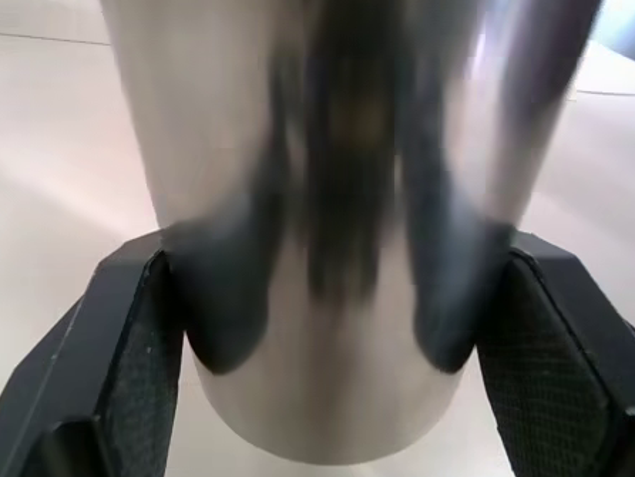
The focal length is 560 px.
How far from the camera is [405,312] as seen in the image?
6.8 cm

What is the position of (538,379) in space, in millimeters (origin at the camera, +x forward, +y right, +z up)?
(70, 27, -17)

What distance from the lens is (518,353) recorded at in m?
0.075

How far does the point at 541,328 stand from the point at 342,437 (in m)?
0.034

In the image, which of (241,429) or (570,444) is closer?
(570,444)

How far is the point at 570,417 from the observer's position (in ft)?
0.208

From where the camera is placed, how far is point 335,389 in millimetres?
78

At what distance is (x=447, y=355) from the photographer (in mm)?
78

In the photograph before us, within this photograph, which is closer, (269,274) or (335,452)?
(269,274)

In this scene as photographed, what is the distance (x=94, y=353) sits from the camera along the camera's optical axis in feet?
0.200

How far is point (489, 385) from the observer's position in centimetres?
8.7

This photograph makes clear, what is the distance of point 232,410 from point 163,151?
0.151 feet

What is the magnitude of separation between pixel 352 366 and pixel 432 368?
1.2cm

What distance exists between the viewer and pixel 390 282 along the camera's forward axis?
0.065 metres

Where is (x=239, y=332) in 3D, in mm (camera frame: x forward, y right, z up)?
(74, -10, -12)

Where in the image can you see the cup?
[312,144]

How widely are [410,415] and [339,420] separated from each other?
1.1 cm
